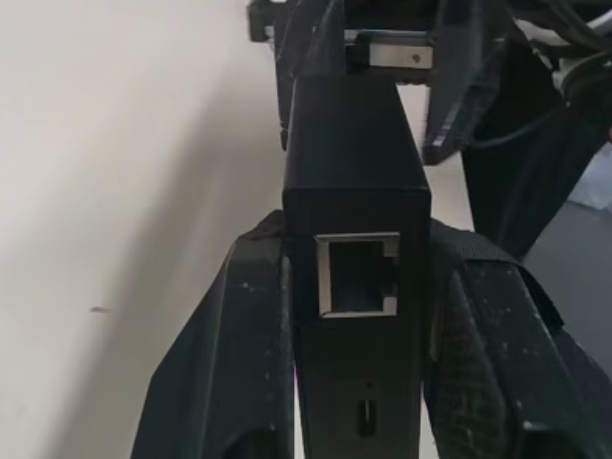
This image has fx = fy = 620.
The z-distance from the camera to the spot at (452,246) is 8.1cm.
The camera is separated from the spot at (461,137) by 12.0cm.
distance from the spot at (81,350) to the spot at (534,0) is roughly 25.5cm
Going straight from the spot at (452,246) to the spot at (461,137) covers 4.6cm.
